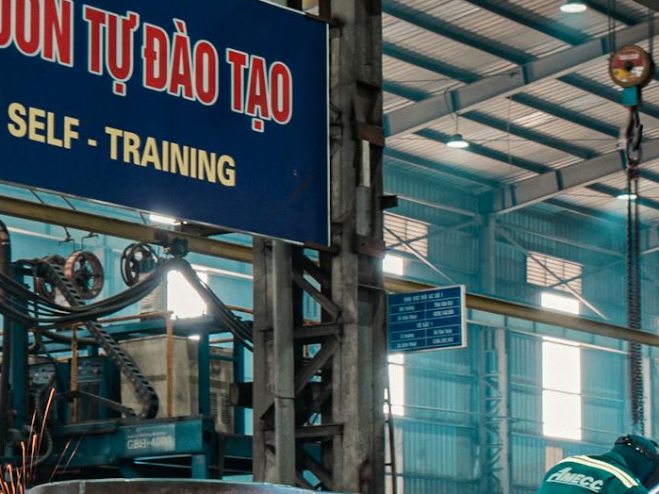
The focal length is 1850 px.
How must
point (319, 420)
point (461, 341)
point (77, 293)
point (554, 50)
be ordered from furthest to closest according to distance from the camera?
point (554, 50)
point (77, 293)
point (461, 341)
point (319, 420)

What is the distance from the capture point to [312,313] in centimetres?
1076

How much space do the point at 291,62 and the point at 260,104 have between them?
1.10ft

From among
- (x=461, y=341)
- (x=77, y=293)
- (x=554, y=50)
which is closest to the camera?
(x=461, y=341)

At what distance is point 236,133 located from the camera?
9.03 meters

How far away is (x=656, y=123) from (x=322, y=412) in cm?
2290

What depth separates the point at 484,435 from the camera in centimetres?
3447

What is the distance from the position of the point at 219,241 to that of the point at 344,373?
3.26 meters

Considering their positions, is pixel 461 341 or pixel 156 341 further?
pixel 156 341

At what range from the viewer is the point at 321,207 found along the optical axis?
9.40 m

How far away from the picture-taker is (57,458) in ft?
46.9

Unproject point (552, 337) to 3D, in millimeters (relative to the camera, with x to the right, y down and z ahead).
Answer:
(4397, 1791, 36341)

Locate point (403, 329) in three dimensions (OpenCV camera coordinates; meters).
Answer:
(0.47, 0.53, 11.79)

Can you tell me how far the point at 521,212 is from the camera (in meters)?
34.8

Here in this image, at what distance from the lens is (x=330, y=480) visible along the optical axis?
30.4ft

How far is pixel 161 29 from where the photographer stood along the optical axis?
346 inches

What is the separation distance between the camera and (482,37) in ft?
89.1

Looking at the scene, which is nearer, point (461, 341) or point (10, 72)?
point (10, 72)

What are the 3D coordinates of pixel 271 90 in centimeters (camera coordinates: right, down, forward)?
(-28, -77, 923)

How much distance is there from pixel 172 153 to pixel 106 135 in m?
0.41

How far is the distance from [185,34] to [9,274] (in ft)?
19.2

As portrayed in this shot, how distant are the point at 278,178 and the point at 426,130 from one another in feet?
71.7

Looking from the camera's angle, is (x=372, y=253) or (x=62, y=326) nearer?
(x=372, y=253)
